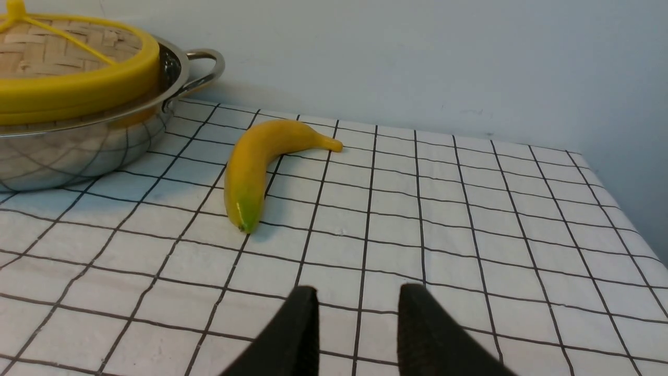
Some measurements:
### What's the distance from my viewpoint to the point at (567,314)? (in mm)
Somewhere near 355mm.

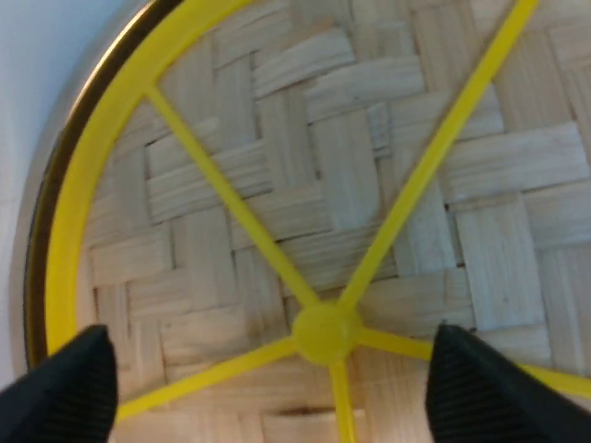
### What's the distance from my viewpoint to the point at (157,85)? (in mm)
Somewhere near 184mm.

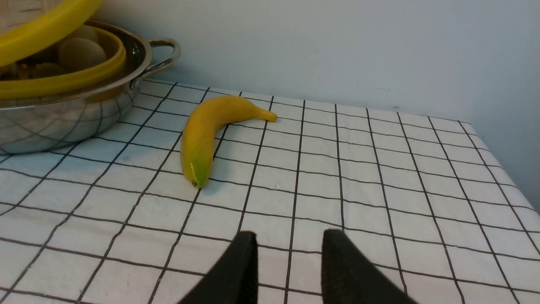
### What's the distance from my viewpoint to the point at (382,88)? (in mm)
Somewhere near 566mm.

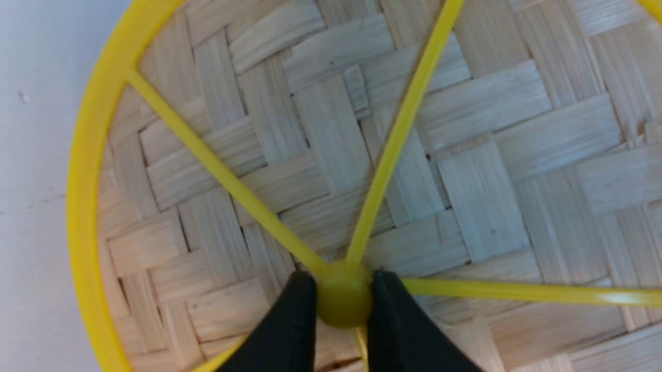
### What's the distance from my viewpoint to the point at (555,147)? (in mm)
Somewhere near 131mm.

